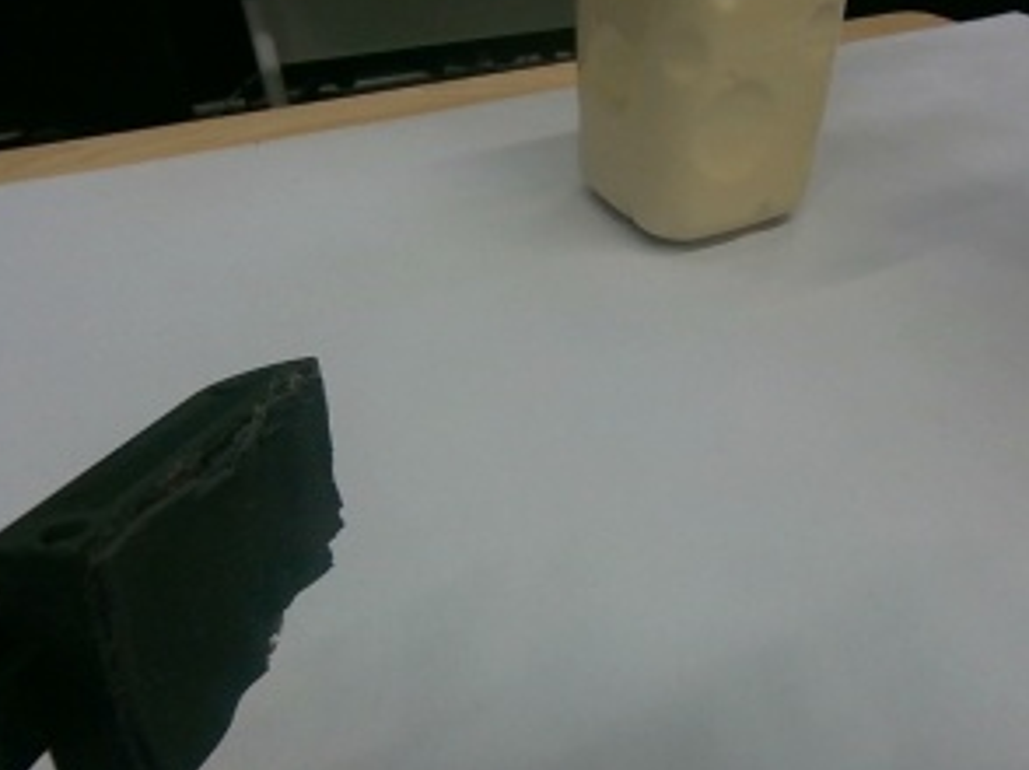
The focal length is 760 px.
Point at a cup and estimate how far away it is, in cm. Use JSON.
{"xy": [705, 85], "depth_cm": 26.5}
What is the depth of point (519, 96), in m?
0.48
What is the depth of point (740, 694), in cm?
16.7
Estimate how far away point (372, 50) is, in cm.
162.3
